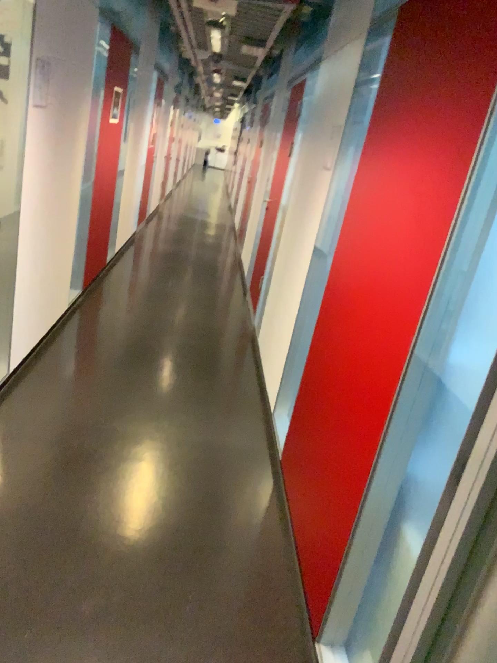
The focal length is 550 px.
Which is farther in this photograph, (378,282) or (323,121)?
(323,121)

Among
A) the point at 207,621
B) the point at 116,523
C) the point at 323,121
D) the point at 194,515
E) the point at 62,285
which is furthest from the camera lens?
the point at 62,285

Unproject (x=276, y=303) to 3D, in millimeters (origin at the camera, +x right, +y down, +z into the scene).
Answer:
(181, -131, 3371)

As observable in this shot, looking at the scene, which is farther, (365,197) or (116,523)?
(116,523)

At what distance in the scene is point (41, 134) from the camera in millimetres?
2936

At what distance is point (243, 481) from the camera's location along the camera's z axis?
8.78 feet

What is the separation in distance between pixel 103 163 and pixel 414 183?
147 inches

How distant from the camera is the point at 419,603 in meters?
0.91

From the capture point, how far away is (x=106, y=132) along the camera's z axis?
4629 millimetres

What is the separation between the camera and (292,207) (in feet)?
11.5

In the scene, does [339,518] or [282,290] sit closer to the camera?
[339,518]

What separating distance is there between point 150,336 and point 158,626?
2656mm

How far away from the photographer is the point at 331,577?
173cm

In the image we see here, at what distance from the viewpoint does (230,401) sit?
11.5 feet

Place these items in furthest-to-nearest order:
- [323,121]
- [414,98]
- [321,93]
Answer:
[321,93]
[323,121]
[414,98]

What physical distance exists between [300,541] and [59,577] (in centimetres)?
88

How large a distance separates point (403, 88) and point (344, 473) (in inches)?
50.8

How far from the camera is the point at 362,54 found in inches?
99.9

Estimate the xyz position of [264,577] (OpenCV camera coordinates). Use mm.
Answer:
(63, 969, 2094)

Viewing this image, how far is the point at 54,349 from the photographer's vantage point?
3643 millimetres

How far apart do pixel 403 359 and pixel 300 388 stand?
1094 millimetres

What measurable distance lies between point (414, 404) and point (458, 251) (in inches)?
16.8

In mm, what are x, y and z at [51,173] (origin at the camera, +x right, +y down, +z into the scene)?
(-1172, -901, 3271)
